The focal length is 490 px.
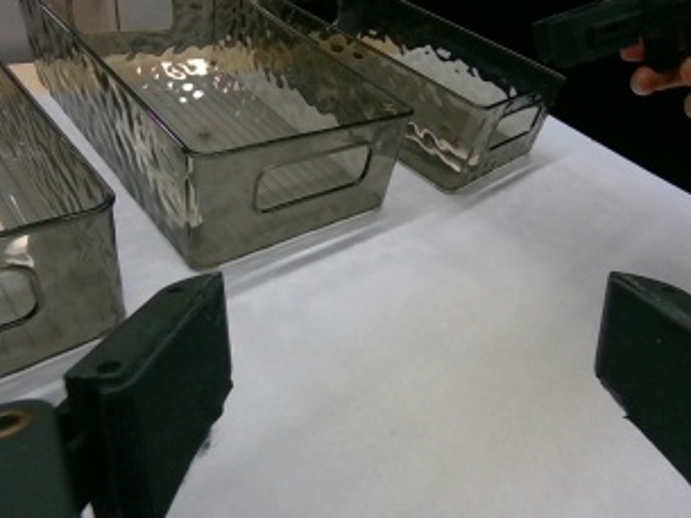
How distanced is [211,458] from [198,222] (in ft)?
0.377

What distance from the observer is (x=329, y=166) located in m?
0.367

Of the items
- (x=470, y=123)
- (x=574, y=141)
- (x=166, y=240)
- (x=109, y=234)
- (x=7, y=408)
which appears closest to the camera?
(x=7, y=408)

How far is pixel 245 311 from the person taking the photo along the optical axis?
26.7 cm

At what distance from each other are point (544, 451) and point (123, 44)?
440mm

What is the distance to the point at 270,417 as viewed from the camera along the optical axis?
0.735ft

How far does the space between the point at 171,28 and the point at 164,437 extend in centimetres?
45.2

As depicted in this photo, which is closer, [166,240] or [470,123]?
[166,240]

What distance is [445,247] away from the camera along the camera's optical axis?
34.3cm

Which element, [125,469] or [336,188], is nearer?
[125,469]

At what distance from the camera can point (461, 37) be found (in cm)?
49.7

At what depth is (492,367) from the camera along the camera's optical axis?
0.270 metres

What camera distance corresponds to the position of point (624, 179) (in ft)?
1.591

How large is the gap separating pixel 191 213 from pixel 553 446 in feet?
0.713

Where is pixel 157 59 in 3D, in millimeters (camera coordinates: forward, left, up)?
(446, 166, 176)

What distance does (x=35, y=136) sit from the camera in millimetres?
256

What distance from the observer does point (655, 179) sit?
50.3cm

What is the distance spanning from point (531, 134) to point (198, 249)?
0.330m

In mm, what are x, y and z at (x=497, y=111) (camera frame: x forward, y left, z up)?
(360, -113, 109)

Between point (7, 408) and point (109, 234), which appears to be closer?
point (7, 408)

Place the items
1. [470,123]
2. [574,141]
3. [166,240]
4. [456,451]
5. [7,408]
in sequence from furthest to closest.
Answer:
1. [574,141]
2. [470,123]
3. [166,240]
4. [456,451]
5. [7,408]

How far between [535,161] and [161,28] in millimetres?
364

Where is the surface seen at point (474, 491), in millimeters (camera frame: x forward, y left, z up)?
(215, -58, -104)
